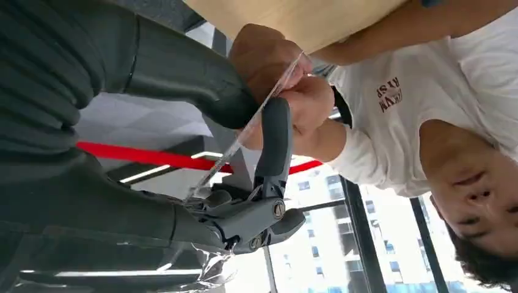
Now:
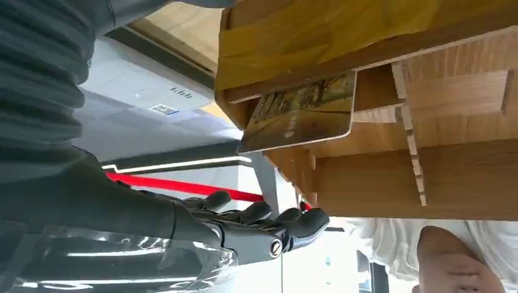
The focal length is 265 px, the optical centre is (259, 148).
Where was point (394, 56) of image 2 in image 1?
out of view
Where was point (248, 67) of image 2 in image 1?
out of view
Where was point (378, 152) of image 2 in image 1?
out of view
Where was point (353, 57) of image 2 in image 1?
out of view
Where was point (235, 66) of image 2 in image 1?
out of view
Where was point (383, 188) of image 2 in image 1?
out of view
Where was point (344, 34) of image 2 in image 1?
out of view
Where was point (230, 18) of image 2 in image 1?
out of view
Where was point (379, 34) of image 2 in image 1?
out of view
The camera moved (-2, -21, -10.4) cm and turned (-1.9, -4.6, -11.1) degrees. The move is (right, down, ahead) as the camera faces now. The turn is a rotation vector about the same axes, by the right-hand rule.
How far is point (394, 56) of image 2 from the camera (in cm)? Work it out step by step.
In image 1: out of view, so can't triangulate
Estimated depth: about 11.6 cm
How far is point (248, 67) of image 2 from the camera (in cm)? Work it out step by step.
In image 1: out of view, so can't triangulate
Estimated depth: about 16.3 cm
